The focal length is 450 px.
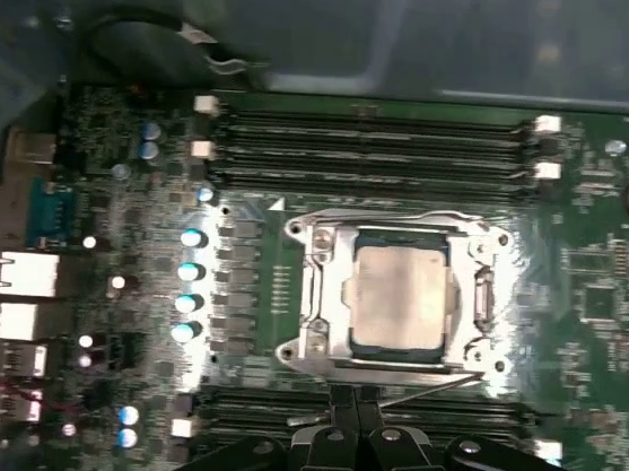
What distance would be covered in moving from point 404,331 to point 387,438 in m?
0.08

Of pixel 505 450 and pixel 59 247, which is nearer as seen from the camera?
pixel 505 450

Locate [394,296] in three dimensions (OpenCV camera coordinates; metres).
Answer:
(0.034, 0.026, 0.192)

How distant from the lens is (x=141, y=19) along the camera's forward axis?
154mm

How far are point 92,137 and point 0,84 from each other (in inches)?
2.48

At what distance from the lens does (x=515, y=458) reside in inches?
4.01

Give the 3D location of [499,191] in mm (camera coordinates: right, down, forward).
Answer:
(84, -20, 200)

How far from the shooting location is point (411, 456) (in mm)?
101

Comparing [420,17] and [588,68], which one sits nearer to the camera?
[420,17]

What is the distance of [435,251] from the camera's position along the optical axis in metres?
0.19

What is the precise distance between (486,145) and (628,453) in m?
0.15

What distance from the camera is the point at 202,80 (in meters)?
0.20

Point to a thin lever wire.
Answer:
(435, 389)

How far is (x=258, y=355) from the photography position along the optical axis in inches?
7.79

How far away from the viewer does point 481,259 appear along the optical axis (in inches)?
7.65

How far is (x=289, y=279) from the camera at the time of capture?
20.0cm

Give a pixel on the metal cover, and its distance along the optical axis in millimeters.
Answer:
(307,297), 196 millimeters

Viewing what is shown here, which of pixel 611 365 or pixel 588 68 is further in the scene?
pixel 611 365

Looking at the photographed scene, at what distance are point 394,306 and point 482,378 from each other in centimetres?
5.1
